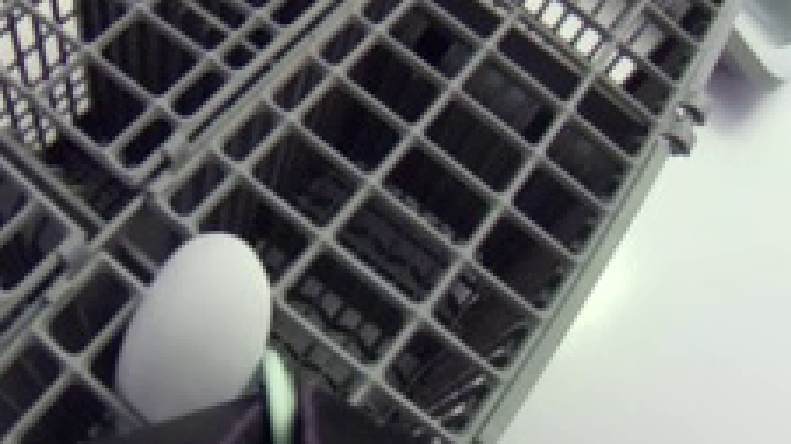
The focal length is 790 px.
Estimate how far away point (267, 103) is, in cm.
14.8
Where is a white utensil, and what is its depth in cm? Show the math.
Position in the image: (190, 323)
Edges: (141, 303), (257, 361)
Size in the image = √((257 − 141)² + (361 − 303)²) = 130 px
Real size ≈ 1.9 cm
Distance = focal length × real size ÷ size in the image = 790 × 1.9 ÷ 130 = 11.5 cm
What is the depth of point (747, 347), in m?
0.283
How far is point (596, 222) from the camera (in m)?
0.150
